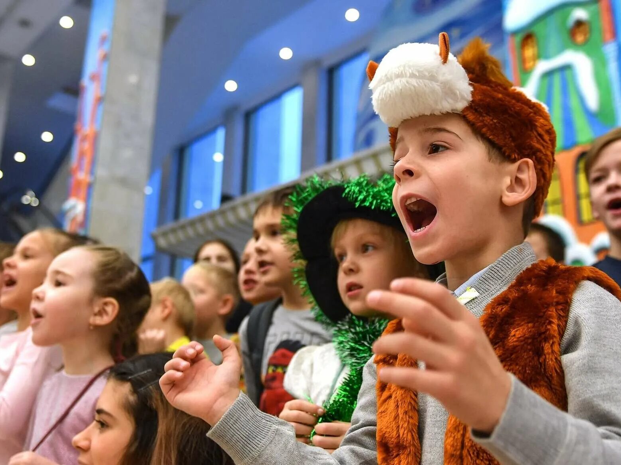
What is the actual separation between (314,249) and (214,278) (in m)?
1.45

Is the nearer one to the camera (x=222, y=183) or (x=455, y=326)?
(x=455, y=326)

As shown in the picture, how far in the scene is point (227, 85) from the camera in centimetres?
1306

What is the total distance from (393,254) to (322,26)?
10.3 m

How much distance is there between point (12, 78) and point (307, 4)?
17.8 feet

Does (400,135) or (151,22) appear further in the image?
(151,22)

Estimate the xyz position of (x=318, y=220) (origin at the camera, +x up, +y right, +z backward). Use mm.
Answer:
(34, 24, -1864)

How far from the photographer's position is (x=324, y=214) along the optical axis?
72.6 inches

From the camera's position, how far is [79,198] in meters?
5.53

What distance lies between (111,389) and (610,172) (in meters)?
1.67

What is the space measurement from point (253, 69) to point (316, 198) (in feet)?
36.7

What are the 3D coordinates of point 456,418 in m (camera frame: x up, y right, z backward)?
(-0.26, 0.21, -0.93)

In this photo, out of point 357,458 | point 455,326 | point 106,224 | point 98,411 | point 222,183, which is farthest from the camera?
point 222,183

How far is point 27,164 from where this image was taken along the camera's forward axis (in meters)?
15.8

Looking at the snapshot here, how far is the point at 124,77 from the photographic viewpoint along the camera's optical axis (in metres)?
5.79

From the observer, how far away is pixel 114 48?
5.85 m

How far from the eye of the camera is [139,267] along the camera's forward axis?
2.50 meters

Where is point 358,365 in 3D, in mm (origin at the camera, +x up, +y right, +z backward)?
(-317, 114, -1556)

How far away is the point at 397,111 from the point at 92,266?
1.38 meters

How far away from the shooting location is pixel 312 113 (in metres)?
11.9

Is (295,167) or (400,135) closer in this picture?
(400,135)

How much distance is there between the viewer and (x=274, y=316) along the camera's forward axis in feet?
8.06

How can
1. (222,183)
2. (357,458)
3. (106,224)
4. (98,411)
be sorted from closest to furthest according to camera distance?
(357,458)
(98,411)
(106,224)
(222,183)
